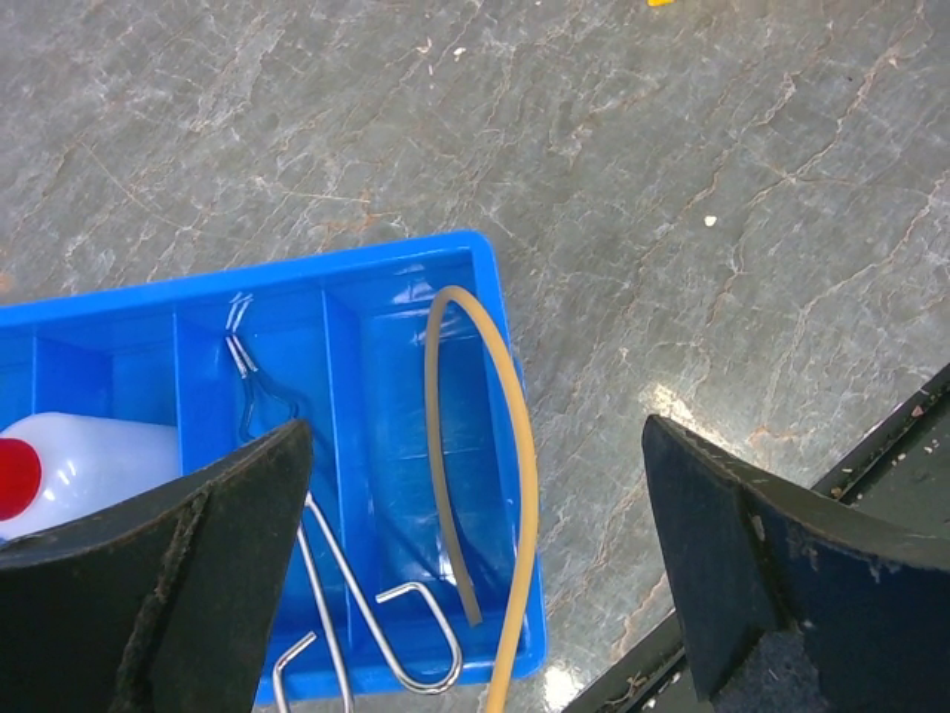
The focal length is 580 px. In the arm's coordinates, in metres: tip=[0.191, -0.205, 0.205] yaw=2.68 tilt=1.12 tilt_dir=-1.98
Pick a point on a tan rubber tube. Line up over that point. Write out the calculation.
Tan rubber tube: at (460, 296)
Spot straight below the gripper: (505, 458)
Gap right in the picture ≈ -0.021 m
Gap up in the picture ≈ 0.076 m
Picture right, in the arm's axes = (cos(yaw), sin(yaw)) = (cos(2.68), sin(2.68)) = (-0.895, 0.445)
Picture up, in the arm's axes = (-sin(yaw), cos(yaw)) = (-0.445, -0.895)
Move = gap right × picture right + gap up × picture up = -0.021 × (-0.895, 0.445) + 0.076 × (-0.445, -0.895) = (-0.015, -0.077) m
Goal = tip + move = (0.191, -0.205) + (-0.015, -0.077) = (0.176, -0.282) m
Length of the move = √((-0.015)² + (-0.077)²) = 0.078 m
Lined up to begin with (within 0.02 m)? 0.078 ≥ 0.02, so no
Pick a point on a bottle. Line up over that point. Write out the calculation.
Bottle: at (70, 467)
Spot straight below the gripper: (505, 458)
Gap right in the picture ≈ -0.188 m
Gap up in the picture ≈ -0.004 m
Picture right, in the arm's axes = (cos(yaw), sin(yaw)) = (cos(2.68), sin(2.68)) = (-0.895, 0.445)
Picture up, in the arm's axes = (-sin(yaw), cos(yaw)) = (-0.445, -0.895)
Move = gap right × picture right + gap up × picture up = -0.188 × (-0.895, 0.445) + (-0.004) × (-0.445, -0.895) = (0.170, -0.080) m
Goal = tip + move = (0.191, -0.205) + (0.170, -0.080) = (0.361, -0.285) m
Length of the move = √(0.170² + (-0.080)²) = 0.188 m
Lined up to begin with (within 0.02 m)? 0.188 ≥ 0.02, so no
